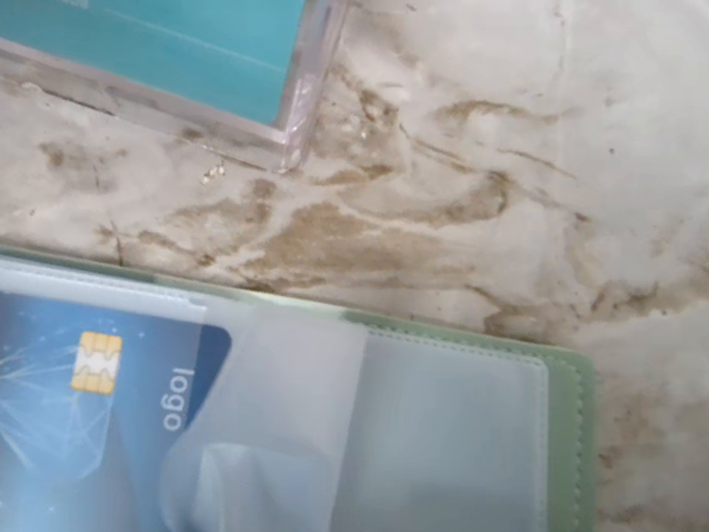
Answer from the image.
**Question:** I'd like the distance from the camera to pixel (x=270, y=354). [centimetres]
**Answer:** Approximately 10.7 cm.

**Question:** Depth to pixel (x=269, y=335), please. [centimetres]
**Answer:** Estimated at 10.8 cm.

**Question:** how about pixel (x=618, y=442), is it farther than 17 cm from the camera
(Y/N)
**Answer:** N

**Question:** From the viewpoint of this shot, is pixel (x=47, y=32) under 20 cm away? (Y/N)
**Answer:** Y

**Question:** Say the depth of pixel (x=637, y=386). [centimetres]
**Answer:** I'd say 13.5 cm.

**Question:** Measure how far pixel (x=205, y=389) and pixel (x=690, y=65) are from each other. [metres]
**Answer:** Around 0.156 m, point to point.

